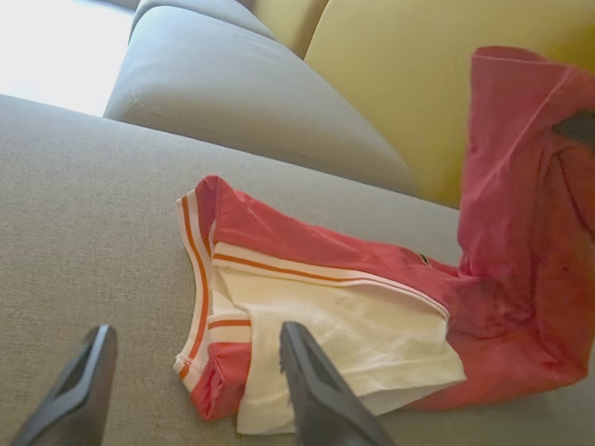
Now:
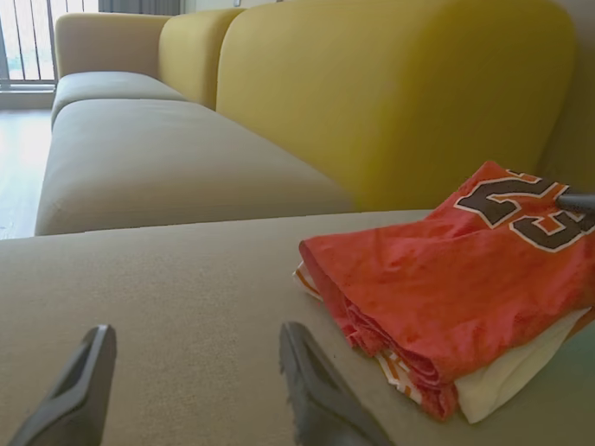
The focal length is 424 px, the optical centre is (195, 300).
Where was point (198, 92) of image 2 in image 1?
[291, 36]
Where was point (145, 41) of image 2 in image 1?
out of view
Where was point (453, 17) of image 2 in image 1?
[591, 35]
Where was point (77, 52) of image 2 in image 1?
out of view
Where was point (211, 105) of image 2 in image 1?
[300, 53]
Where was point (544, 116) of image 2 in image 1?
out of view
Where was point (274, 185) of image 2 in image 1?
[350, 149]
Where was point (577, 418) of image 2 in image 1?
[592, 435]
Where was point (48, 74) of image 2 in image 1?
out of view
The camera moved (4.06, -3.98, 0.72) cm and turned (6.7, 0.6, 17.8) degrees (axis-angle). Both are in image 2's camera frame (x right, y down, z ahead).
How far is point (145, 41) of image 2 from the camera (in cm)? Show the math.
Match in image 1: out of view, so can't triangulate
Estimated depth ≈ 254.9 cm
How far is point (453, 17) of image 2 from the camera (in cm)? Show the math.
Match in image 1: (591, 35)
Lens distortion: too large to triangulate
Estimated depth ≈ 63.4 cm
